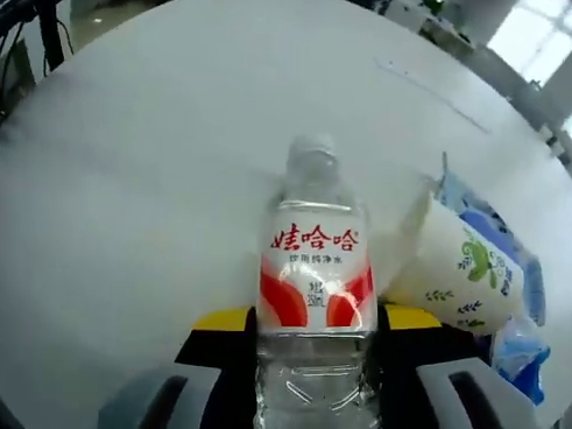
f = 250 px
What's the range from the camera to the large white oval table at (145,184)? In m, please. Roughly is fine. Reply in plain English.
0.15 m or so.

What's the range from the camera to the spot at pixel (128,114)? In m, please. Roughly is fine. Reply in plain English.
0.17 m or so.

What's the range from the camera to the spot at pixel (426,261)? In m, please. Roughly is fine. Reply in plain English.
0.10 m or so.

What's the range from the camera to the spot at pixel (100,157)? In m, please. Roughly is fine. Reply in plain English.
0.15 m or so.

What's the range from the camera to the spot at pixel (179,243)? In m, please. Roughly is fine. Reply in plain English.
0.14 m or so.

